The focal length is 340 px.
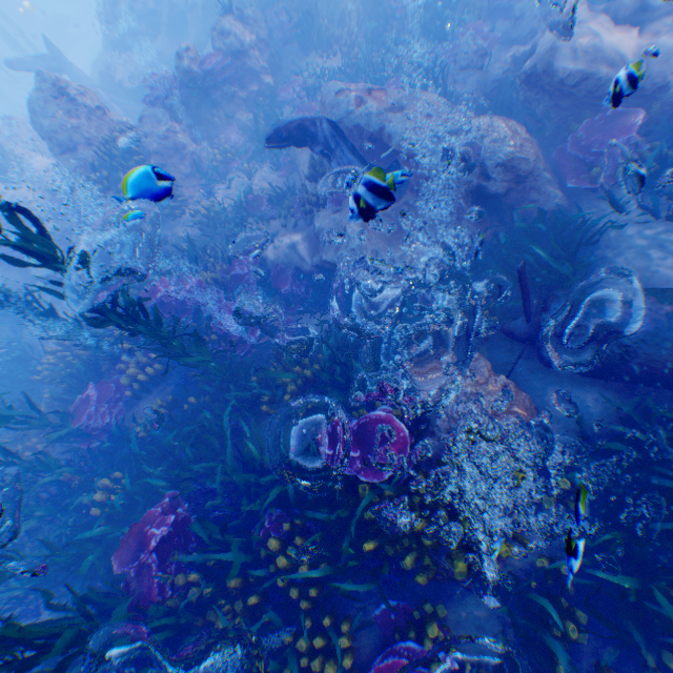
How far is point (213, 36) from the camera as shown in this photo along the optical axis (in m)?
11.1

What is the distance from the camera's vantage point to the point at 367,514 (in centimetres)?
468

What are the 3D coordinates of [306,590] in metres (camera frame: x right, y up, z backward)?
(-0.42, -3.56, -4.72)

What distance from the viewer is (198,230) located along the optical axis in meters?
11.3

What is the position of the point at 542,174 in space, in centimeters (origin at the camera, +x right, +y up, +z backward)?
(424, 335, -694)

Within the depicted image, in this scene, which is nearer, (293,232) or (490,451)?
(490,451)

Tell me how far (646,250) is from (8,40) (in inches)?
1695

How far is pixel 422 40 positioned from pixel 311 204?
27.2 feet

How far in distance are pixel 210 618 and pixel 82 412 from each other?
5835mm

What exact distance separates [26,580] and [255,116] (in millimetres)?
13374

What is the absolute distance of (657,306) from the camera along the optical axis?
462 centimetres

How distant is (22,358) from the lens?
1113 cm

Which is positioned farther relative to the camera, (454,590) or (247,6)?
(247,6)

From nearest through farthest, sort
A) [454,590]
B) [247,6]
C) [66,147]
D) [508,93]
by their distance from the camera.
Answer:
[454,590], [508,93], [66,147], [247,6]

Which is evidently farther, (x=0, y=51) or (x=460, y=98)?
(x=0, y=51)

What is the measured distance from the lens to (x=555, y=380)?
5715mm

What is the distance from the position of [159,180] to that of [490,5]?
49.3 ft

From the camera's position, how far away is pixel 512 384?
17.6 ft

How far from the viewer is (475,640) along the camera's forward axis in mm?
4352

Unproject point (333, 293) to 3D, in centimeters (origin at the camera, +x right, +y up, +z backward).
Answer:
(-8, 122, -964)

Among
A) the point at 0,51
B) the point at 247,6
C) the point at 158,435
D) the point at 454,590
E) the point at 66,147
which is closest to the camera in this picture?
the point at 454,590

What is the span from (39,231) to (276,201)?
7.63m

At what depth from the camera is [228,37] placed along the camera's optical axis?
10883 mm
